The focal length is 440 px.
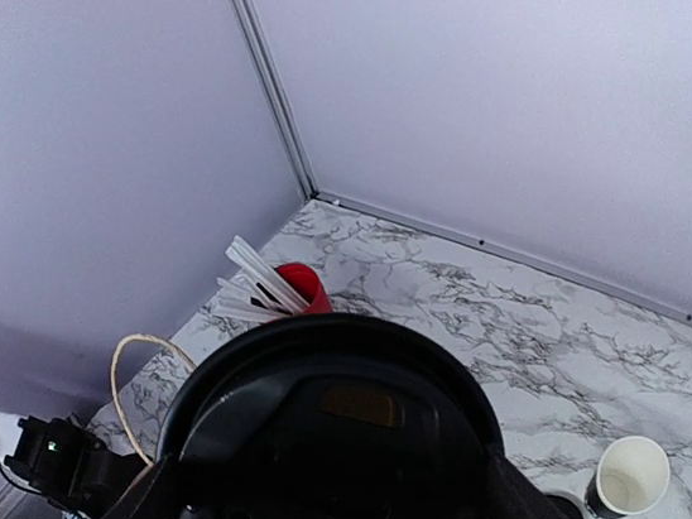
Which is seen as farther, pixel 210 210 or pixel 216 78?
pixel 210 210

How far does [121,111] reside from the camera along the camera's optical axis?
64.3cm

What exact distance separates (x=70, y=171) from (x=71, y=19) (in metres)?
0.250

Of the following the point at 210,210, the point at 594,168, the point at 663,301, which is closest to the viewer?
the point at 594,168

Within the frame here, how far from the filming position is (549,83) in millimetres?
516

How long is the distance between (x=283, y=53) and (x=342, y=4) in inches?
8.00

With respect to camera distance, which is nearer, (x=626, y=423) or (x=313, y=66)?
(x=626, y=423)

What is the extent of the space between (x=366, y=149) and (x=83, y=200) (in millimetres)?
535

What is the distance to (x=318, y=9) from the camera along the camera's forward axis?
66.6 centimetres

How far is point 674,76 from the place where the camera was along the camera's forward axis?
388 mm

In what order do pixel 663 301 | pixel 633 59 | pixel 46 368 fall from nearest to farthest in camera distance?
pixel 633 59 < pixel 663 301 < pixel 46 368

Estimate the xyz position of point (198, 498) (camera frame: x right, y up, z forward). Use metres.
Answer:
(-0.032, -0.053, 0.083)

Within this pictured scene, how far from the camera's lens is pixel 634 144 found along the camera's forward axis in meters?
0.486

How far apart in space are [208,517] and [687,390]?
678 mm

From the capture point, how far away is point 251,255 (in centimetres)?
61.1

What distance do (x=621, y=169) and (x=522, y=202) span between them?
7.54 inches

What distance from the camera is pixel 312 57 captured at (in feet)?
2.484

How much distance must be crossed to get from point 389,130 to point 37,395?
819mm

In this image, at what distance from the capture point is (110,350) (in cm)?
74.5

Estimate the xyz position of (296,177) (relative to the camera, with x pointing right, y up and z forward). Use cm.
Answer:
(-11.7, 19.4, 101.5)

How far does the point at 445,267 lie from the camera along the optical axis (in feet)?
2.508

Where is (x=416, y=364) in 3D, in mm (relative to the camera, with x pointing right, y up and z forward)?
(16, -24, 97)
